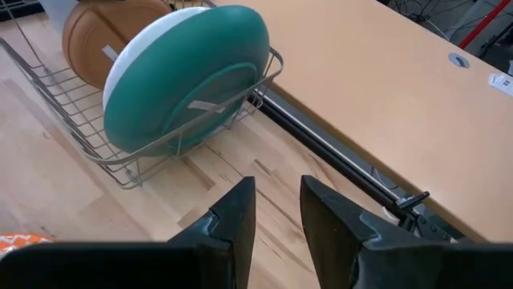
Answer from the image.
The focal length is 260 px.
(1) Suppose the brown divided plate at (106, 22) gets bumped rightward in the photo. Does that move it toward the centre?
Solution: Yes.
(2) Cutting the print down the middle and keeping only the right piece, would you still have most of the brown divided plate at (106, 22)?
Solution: No.
